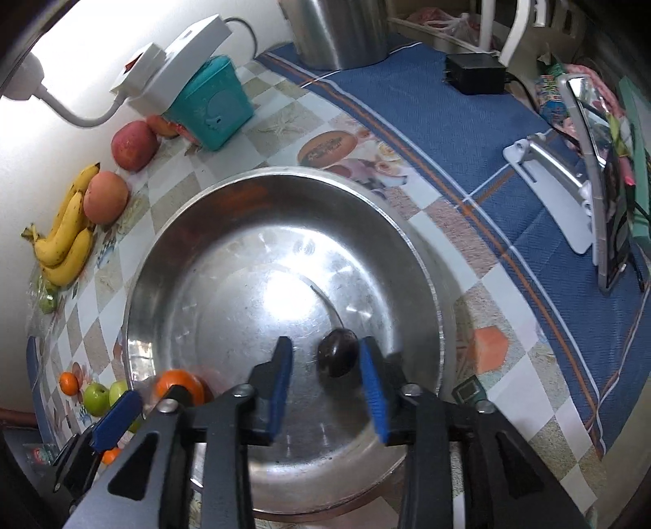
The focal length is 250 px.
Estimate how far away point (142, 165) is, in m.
0.26
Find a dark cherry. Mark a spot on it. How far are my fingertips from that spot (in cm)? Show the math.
Where the fingertips would meet: pixel (326, 348), depth ~ 12.9 cm
Dark cherry: pixel (337, 351), depth ~ 11.5 cm
Ahead = object depth - fingertip depth = 11.5 - 12.9 = -1.4 cm
Right of the fingertips ~ 0.5 cm
Down from the fingertips ~ -0.2 cm
Total distance = sqrt(ahead**2 + right**2 + down**2) = sqrt((-1.4)**2 + 0.5**2 + (-0.2)**2) = 1.5 cm
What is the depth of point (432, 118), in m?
0.18
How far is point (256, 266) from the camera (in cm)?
17.9
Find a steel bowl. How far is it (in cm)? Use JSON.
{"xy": [256, 261], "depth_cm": 17.9}
